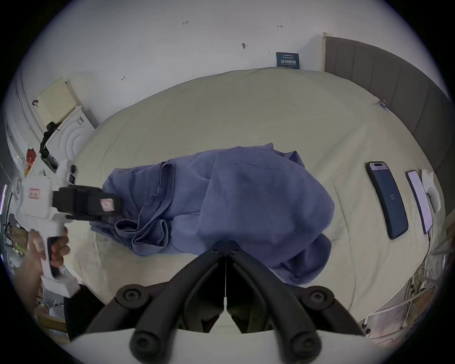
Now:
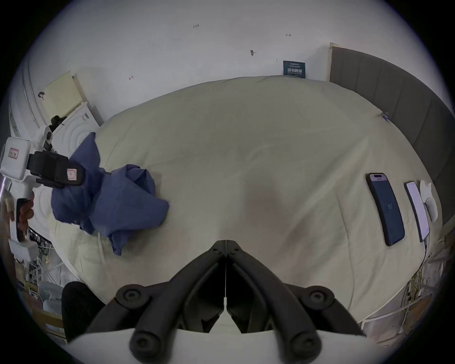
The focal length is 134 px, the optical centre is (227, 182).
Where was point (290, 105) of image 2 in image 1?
[284, 95]
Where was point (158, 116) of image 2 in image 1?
[151, 115]
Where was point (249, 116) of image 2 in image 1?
[242, 109]
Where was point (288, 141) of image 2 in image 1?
[282, 132]
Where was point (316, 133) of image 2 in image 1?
[311, 122]
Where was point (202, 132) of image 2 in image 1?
[194, 127]
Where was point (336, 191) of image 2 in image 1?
[335, 181]
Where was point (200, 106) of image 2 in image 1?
[192, 102]
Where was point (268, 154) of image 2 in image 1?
[261, 146]
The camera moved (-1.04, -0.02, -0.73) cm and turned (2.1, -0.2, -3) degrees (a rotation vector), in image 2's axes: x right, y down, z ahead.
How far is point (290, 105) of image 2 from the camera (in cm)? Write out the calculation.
Match in image 1: (284, 95)
Lens distortion: too large to triangulate
Depth ~ 35.0 cm
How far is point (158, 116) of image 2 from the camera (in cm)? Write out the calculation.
Match in image 1: (151, 115)
Lens distortion: too large to triangulate
Depth ~ 46.6 cm
